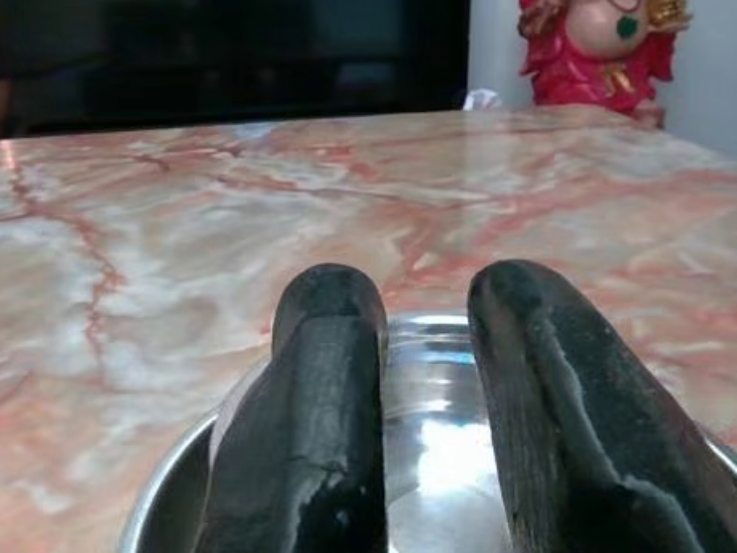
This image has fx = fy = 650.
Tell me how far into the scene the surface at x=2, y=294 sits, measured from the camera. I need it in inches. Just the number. 17.1
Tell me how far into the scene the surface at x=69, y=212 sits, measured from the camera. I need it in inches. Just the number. 23.1
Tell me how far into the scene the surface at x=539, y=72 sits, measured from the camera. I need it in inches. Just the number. 54.8
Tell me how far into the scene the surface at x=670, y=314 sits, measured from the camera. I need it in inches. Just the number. 15.1
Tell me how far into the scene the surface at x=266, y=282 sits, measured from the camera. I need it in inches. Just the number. 17.2
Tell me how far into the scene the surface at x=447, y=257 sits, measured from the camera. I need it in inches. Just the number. 18.4
